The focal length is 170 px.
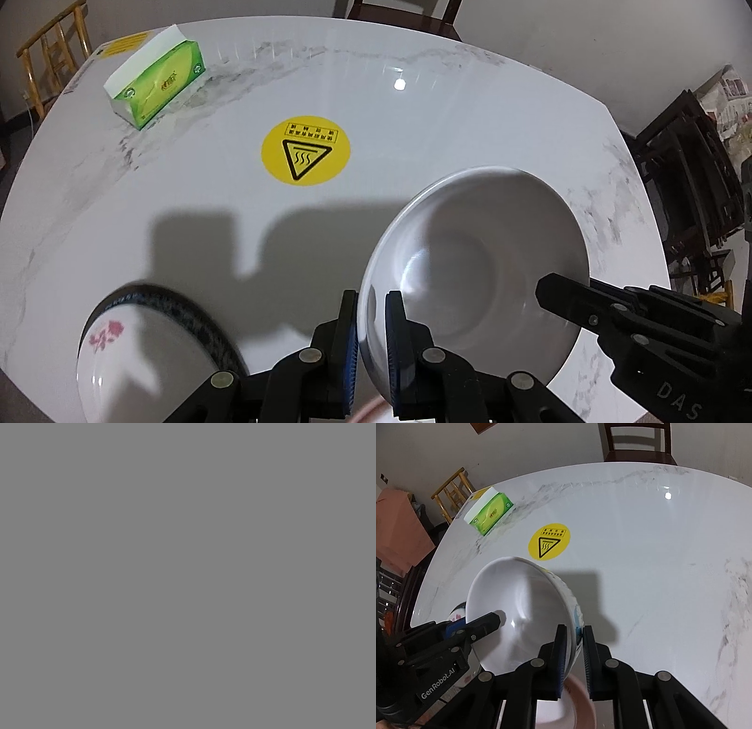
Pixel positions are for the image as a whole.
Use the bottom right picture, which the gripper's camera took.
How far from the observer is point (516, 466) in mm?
1058

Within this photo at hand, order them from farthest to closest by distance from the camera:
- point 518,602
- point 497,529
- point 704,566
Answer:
1. point 497,529
2. point 704,566
3. point 518,602

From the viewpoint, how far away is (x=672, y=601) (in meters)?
0.221

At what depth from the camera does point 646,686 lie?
0.058m

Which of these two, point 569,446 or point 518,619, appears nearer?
point 518,619

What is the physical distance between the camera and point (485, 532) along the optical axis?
0.462 m

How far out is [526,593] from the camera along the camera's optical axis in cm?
16.7

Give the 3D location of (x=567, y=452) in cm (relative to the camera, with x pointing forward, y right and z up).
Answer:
(90.1, 1.4, 80.4)

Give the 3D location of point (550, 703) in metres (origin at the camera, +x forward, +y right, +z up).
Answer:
(0.201, -0.022, -0.187)

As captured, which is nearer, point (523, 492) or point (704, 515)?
point (704, 515)

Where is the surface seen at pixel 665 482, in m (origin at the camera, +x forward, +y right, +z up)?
(0.328, 0.251, 0.241)

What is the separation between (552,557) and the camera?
1.106ft

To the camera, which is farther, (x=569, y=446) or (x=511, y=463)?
(x=511, y=463)

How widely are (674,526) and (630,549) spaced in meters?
0.110

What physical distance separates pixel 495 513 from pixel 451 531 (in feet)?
1.085

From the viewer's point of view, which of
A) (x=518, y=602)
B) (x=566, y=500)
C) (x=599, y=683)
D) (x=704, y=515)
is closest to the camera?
(x=599, y=683)

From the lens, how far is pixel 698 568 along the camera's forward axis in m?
0.223

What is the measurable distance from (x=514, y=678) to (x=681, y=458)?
121.6cm

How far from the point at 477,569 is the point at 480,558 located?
0.035 metres

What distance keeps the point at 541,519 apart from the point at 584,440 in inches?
31.97

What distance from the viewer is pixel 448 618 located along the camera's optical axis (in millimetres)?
326

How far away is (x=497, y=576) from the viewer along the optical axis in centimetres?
15.1

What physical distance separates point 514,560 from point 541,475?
0.509 metres
